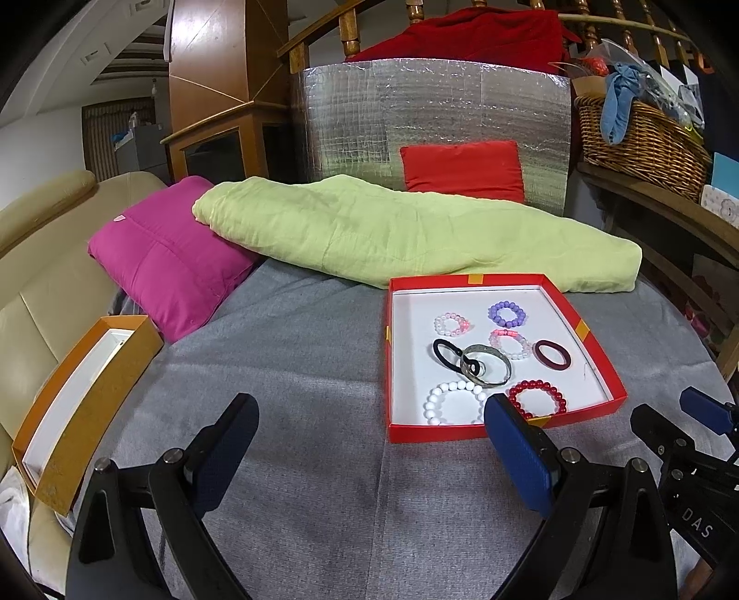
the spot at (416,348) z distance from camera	34.1 centimetres.
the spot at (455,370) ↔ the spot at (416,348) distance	5.9 centimetres.
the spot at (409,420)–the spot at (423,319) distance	16.4 centimetres.
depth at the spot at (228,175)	81.6 centimetres.
